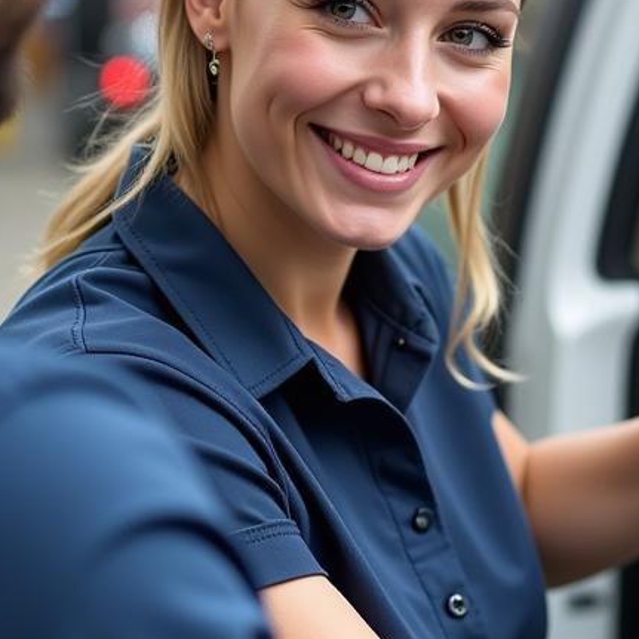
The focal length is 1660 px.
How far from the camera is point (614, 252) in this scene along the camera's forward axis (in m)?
2.43

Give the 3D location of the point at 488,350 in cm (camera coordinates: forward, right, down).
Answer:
(244, 25, 5)

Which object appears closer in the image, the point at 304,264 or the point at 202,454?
the point at 202,454

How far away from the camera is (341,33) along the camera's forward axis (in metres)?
1.54

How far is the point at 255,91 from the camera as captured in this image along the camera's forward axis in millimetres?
1550

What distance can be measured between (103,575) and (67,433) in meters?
0.07

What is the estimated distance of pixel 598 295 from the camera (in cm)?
240

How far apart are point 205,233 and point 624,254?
1.05m

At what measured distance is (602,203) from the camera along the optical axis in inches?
95.0

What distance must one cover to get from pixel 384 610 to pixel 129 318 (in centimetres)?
35

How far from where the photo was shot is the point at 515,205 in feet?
8.17

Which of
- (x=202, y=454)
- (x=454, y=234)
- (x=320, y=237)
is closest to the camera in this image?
(x=202, y=454)

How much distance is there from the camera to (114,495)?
0.75m

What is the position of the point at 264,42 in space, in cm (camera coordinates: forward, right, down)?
(155, -5, -26)

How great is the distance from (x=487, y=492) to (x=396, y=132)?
0.44 m

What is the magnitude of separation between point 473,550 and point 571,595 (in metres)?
0.66

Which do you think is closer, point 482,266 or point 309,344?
point 309,344

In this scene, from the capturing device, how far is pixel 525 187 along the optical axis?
2463 millimetres

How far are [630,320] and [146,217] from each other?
1.06 metres

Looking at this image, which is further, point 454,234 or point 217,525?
point 454,234

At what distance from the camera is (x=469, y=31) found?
1.60m

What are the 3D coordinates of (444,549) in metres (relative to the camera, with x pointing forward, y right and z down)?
(1.62, 0.12, 0.22)

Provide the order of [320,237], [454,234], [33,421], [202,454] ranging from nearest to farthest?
[33,421] < [202,454] < [320,237] < [454,234]
